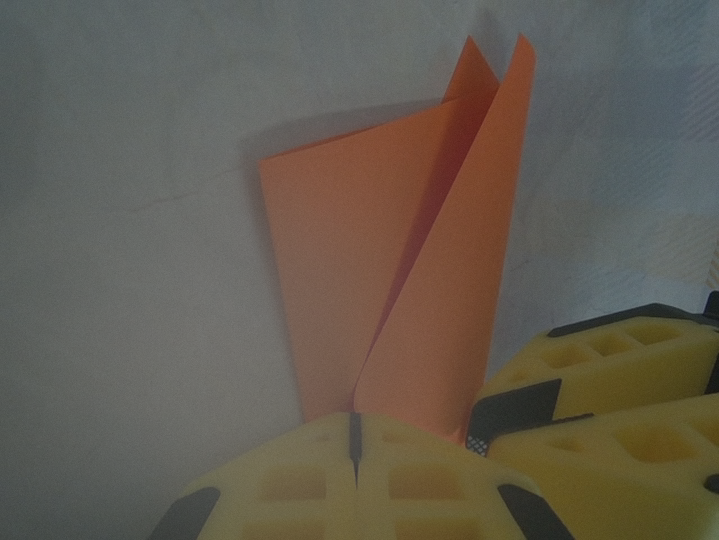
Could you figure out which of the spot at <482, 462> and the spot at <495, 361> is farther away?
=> spot at <495, 361>
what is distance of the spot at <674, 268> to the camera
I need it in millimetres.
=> 334
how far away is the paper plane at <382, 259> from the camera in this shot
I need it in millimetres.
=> 87
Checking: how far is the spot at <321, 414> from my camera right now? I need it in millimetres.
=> 87
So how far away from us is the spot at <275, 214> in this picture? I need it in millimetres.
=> 69
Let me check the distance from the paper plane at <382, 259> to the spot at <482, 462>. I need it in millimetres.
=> 40
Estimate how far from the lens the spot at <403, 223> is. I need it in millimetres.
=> 89
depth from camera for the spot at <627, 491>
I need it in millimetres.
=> 71
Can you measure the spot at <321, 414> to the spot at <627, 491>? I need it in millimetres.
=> 54
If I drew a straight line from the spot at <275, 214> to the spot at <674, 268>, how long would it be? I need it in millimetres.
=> 369
